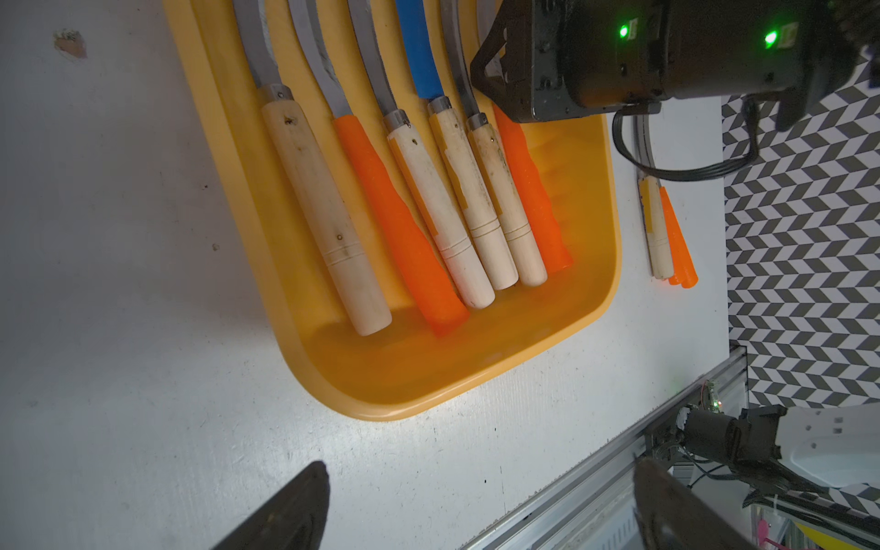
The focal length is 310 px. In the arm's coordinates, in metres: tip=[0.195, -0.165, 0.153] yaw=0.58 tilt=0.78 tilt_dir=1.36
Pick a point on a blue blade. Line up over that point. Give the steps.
Blue blade: at (417, 44)
Where the gripper would land: (383, 407)
Error right in the picture ≈ 0.040 m
Error up in the picture ≈ 0.214 m
Picture right, in the arm's axes = (cos(yaw), sin(yaw)) = (cos(0.58), sin(0.58)) = (0.836, 0.548)
Picture up, in the arm's axes = (-sin(yaw), cos(yaw)) = (-0.548, 0.836)
Move = error right × picture right + error up × picture up = 0.040 × (0.836, 0.548) + 0.214 × (-0.548, 0.836) = (-0.084, 0.201) m
Target = tip + move = (0.195, -0.165) + (-0.084, 0.201) = (0.111, 0.036) m
Distance to move = √((-0.084)² + 0.201²) = 0.218 m
Lined up already (within 0.02 m)? 0.218 ≥ 0.02, so no
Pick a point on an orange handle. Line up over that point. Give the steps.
Orange handle: at (426, 279)
Where the gripper would land: (383, 407)
Error right in the picture ≈ 0.049 m
Error up in the picture ≈ 0.061 m
Picture right, in the arm's axes = (cos(yaw), sin(yaw)) = (cos(0.58), sin(0.58)) = (0.836, 0.548)
Picture up, in the arm's axes = (-sin(yaw), cos(yaw)) = (-0.548, 0.836)
Move = error right × picture right + error up × picture up = 0.049 × (0.836, 0.548) + 0.061 × (-0.548, 0.836) = (0.008, 0.078) m
Target = tip + move = (0.195, -0.165) + (0.008, 0.078) = (0.203, -0.087) m
Distance to move = √(0.008² + 0.078²) = 0.078 m
Lined up already (within 0.02 m)? 0.078 ≥ 0.02, so no
